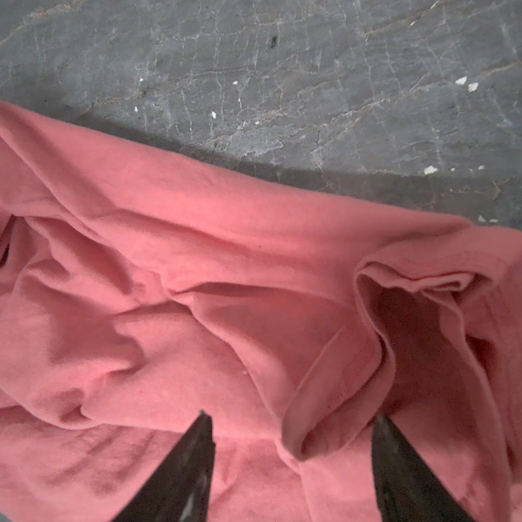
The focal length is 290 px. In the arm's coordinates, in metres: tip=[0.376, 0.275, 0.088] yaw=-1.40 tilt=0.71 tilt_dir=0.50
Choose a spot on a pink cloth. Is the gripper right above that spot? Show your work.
Pink cloth: at (188, 287)
Where the gripper would land: (310, 404)
Gap right in the picture ≈ -0.085 m
Gap up in the picture ≈ 0.052 m
Picture right, in the arm's axes = (cos(yaw), sin(yaw)) = (cos(-1.40), sin(-1.40)) = (0.170, -0.985)
Picture up, in the arm's axes = (-sin(yaw), cos(yaw)) = (0.985, 0.170)
Move = gap right * picture right + gap up * picture up = -0.085 * (0.170, -0.985) + 0.052 * (0.985, 0.170) = (0.037, 0.093) m
New position = tip + move = (0.376, 0.275) + (0.037, 0.093) = (0.413, 0.368) m
Length of the move = sqrt(0.037^2 + 0.093^2) = 0.100 m
Lined up (within 0.02 m)? 0.100 >= 0.02, so no
